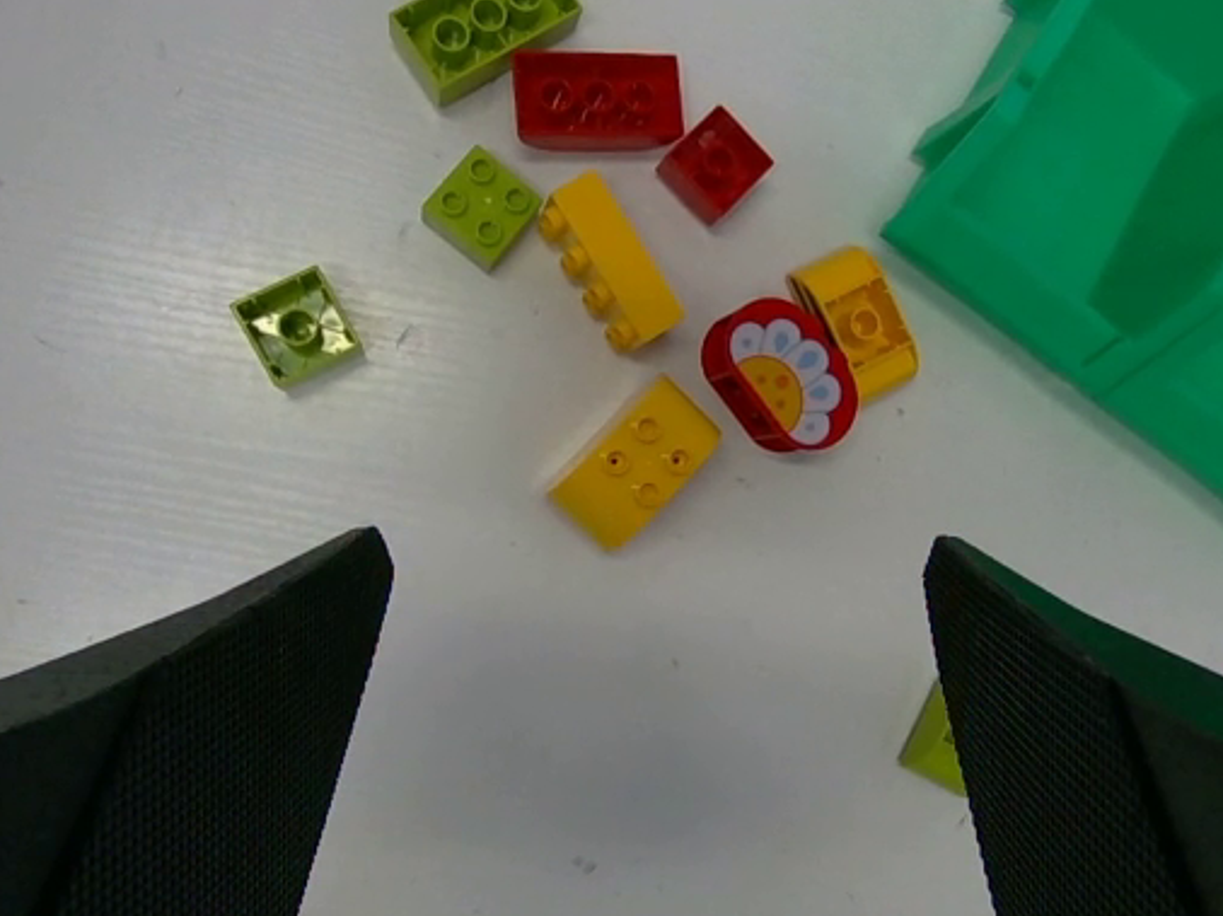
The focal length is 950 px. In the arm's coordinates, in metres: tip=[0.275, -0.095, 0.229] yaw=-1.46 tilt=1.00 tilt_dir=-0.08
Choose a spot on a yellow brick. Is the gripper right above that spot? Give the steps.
Yellow brick: pixel (634, 462)
Where the gripper would land: (513, 531)
Gap right in the image ~ 0.037 m
Gap up in the image ~ 0.025 m
Image right, in the arm's axes = (cos(yaw), sin(yaw)) = (cos(-1.46), sin(-1.46)) = (0.111, -0.994)
Image up, in the arm's axes = (-sin(yaw), cos(yaw)) = (0.994, 0.111)
Move = gap right * image right + gap up * image up = 0.037 * (0.111, -0.994) + 0.025 * (0.994, 0.111) = (0.029, -0.034) m
Target = tip + move = (0.275, -0.095) + (0.029, -0.034) = (0.304, -0.129) m
Length of the move = sqrt(0.029**2 + (-0.034)**2) = 0.045 m
Lined up (within 0.02 m)? 0.045 >= 0.02, so no
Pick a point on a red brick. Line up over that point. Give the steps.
Red brick: pixel (600, 100)
Where the gripper would land: (513, 531)
Gap right in the image ~ 0.025 m
Gap up in the image ~ 0.164 m
Image right, in the arm's axes = (cos(yaw), sin(yaw)) = (cos(-1.46), sin(-1.46)) = (0.111, -0.994)
Image up, in the arm's axes = (-sin(yaw), cos(yaw)) = (0.994, 0.111)
Move = gap right * image right + gap up * image up = 0.025 * (0.111, -0.994) + 0.164 * (0.994, 0.111) = (0.166, -0.007) m
Target = tip + move = (0.275, -0.095) + (0.166, -0.007) = (0.441, -0.102) m
Length of the move = sqrt(0.166**2 + (-0.007)**2) = 0.166 m
Lined up already (within 0.02 m)? 0.166 >= 0.02, so no
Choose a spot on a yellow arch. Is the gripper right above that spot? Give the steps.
Yellow arch: pixel (856, 317)
Where the gripper would land: (513, 531)
Gap right in the image ~ 0.134 m
Gap up in the image ~ 0.088 m
Image right, in the arm's axes = (cos(yaw), sin(yaw)) = (cos(-1.46), sin(-1.46)) = (0.111, -0.994)
Image up, in the arm's axes = (-sin(yaw), cos(yaw)) = (0.994, 0.111)
Move = gap right * image right + gap up * image up = 0.134 * (0.111, -0.994) + 0.088 * (0.994, 0.111) = (0.102, -0.123) m
Target = tip + move = (0.275, -0.095) + (0.102, -0.123) = (0.377, -0.218) m
Length of the move = sqrt(0.102**2 + (-0.123)**2) = 0.160 m
Lined up (within 0.02 m)? 0.160 >= 0.02, so no
